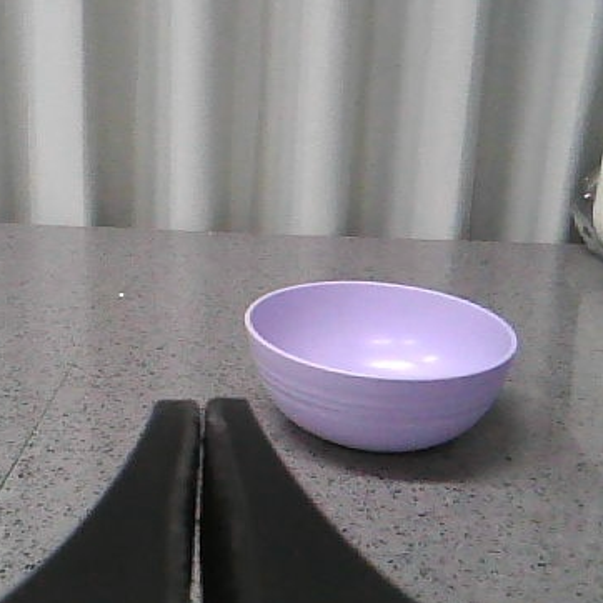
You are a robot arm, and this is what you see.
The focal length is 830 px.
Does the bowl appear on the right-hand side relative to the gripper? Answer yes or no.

yes

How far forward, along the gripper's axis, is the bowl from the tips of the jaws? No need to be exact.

317 millimetres

